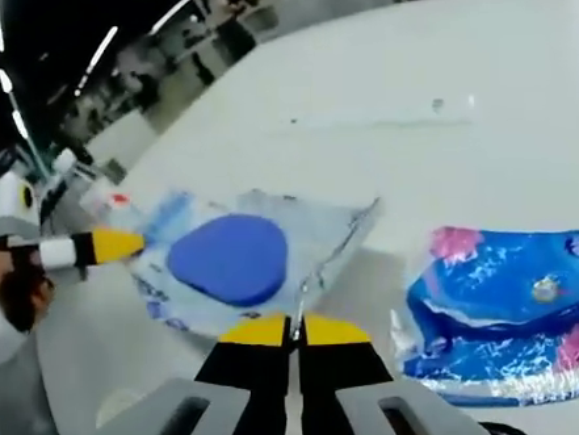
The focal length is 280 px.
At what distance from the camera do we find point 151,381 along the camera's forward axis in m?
0.208

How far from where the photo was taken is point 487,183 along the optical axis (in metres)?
0.176

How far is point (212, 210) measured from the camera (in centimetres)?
24.2

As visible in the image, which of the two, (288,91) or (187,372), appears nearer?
(187,372)

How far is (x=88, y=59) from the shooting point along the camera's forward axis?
10.059 feet

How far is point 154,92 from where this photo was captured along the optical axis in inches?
154.15

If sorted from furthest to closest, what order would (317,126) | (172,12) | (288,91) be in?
(172,12), (288,91), (317,126)

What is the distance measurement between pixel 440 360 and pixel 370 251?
0.096 metres

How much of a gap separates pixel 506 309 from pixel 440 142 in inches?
6.64

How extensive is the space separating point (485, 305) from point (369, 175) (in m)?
0.159

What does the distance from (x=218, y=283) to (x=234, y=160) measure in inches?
9.83

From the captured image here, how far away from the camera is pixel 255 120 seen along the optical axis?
0.443 meters

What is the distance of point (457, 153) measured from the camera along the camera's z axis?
20.8 cm

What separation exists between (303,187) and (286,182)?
2.7 centimetres

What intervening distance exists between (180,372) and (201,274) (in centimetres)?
10.6

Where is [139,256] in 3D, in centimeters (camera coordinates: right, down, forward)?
(-13.0, 3.7, 21.8)

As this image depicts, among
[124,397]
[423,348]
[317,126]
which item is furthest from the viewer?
[317,126]

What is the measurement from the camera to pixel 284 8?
2.694 feet

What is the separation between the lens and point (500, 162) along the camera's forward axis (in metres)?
0.178

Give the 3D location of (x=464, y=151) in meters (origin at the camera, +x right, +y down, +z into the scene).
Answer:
(0.153, -0.054, 0.205)

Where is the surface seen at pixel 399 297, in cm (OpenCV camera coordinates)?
(7.1, 5.3, 16.6)

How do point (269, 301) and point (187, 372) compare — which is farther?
point (187, 372)
